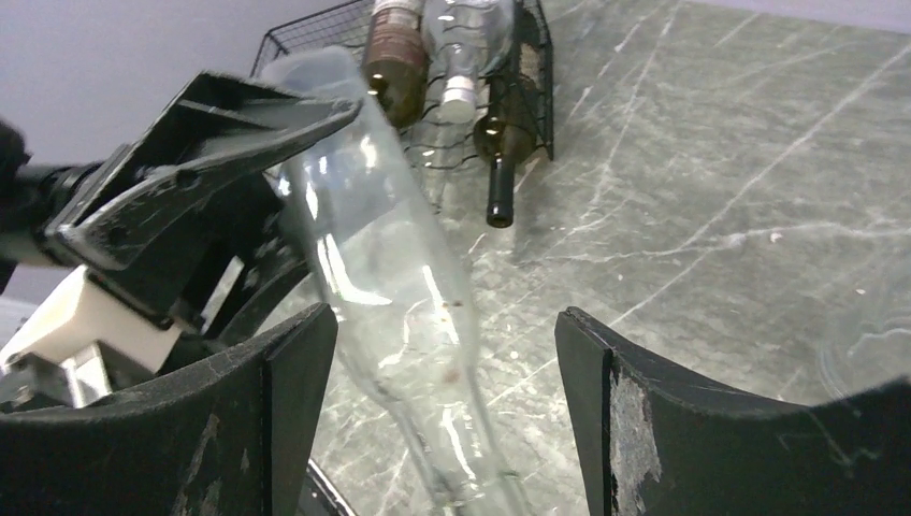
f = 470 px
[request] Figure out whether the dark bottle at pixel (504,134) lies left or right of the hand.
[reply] right
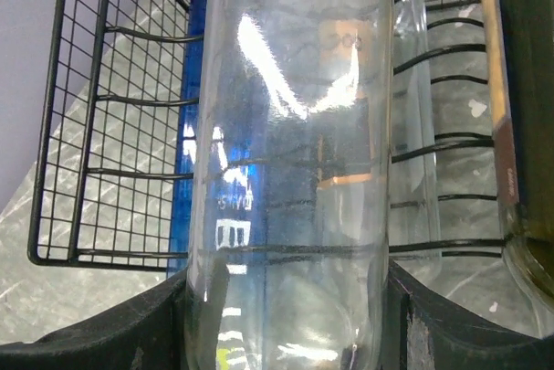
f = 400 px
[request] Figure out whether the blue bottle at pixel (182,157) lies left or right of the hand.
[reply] left
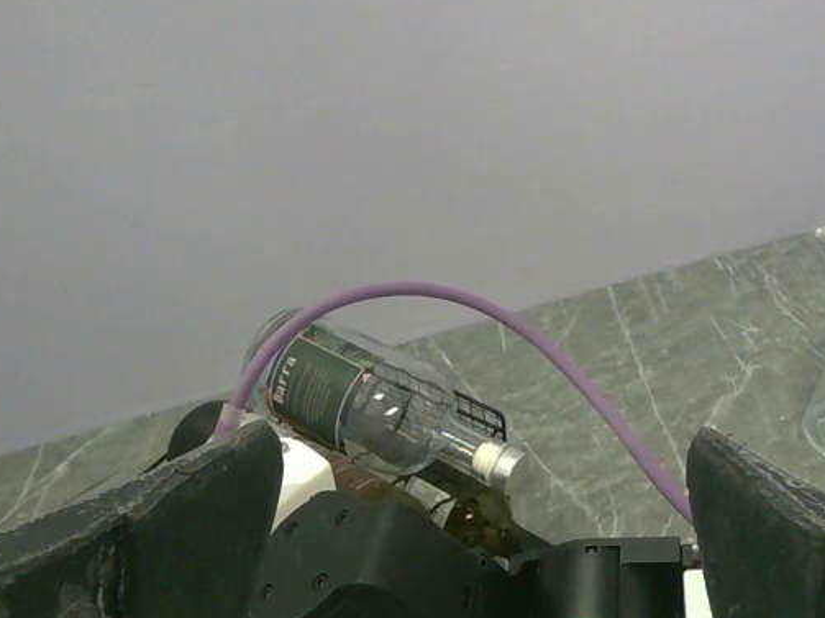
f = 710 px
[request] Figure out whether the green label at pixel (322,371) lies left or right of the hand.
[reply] left
